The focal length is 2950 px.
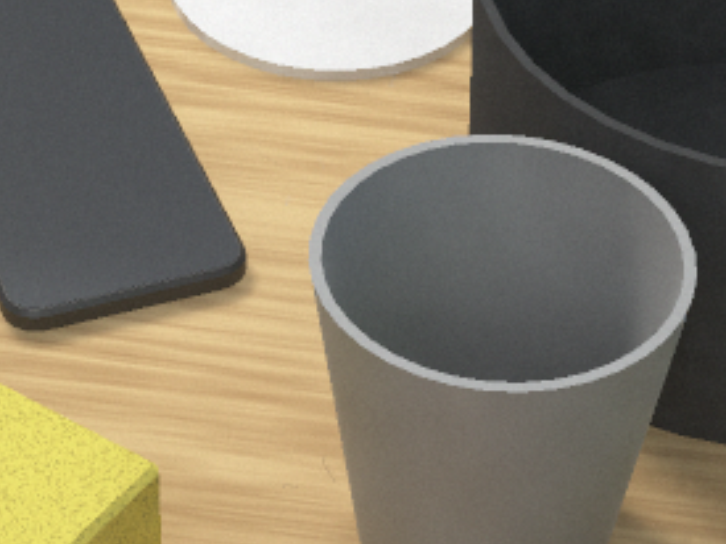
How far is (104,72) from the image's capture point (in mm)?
876

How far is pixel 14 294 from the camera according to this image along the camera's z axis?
0.80 m

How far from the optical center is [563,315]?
0.74 metres

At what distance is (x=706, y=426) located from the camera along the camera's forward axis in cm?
77.4

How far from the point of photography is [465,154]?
2.374ft
